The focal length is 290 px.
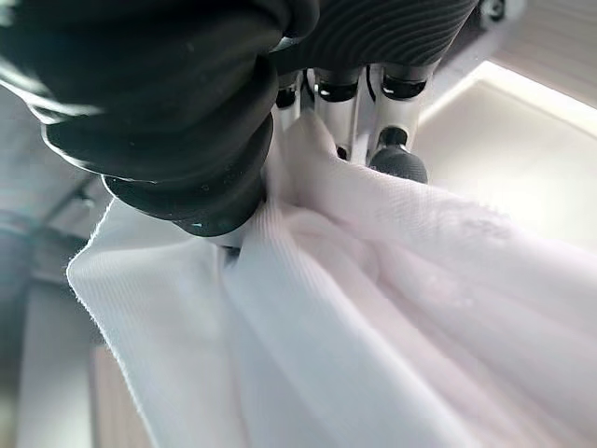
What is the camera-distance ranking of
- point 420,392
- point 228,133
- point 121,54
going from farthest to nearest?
point 420,392, point 228,133, point 121,54

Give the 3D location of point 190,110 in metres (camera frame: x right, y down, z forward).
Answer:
(-0.017, -0.023, 0.052)

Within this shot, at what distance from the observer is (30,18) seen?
0.04 m

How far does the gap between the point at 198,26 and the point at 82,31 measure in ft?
0.05

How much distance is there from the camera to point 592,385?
3.72 inches

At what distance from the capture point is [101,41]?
0.04 m

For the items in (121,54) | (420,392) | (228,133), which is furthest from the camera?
(420,392)

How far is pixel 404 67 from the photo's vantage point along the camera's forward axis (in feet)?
0.35

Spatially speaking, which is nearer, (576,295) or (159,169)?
(159,169)

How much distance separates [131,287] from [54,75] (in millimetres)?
65

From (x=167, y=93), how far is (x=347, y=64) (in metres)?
0.08

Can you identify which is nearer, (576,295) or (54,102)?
(54,102)

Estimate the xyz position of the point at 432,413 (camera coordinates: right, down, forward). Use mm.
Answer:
(43, 52, 87)

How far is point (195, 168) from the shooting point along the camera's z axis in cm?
6.1

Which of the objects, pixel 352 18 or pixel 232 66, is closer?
pixel 232 66

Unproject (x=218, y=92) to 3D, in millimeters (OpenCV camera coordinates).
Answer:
(-13, -27, 55)

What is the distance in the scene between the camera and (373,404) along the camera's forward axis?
9.0 centimetres

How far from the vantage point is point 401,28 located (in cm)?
8.5

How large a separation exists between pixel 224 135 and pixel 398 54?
72mm

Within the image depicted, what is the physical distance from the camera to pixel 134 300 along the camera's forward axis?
0.295 feet

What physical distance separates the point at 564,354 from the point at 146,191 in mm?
138

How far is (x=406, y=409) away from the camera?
0.285 ft

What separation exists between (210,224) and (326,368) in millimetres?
56
